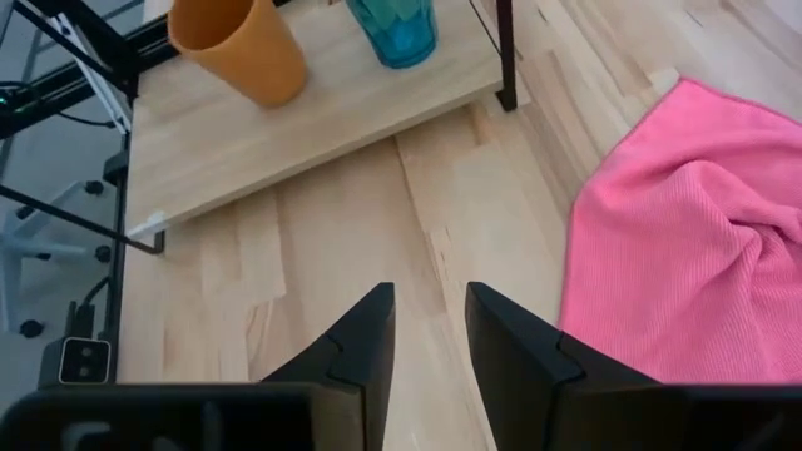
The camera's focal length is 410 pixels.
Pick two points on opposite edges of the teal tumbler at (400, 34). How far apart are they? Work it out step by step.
Real size: about 6.4 cm
Edges: (366, 34), (436, 34)
Apparent size = 436 - 366 = 70 px
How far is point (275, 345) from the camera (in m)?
0.36
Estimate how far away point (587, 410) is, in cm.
5.3
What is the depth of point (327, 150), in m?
0.37
